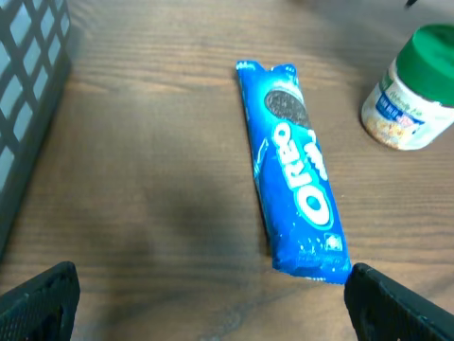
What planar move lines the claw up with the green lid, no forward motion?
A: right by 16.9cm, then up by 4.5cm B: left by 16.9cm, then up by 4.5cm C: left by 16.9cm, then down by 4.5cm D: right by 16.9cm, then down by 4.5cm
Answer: A
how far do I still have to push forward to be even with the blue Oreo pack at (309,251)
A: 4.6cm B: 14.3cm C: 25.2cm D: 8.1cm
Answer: D
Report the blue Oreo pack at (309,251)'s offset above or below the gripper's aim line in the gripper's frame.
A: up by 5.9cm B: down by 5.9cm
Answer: B
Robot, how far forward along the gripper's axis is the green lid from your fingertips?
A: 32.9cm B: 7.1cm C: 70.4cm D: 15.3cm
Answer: D
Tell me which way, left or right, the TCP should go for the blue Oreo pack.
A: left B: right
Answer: B
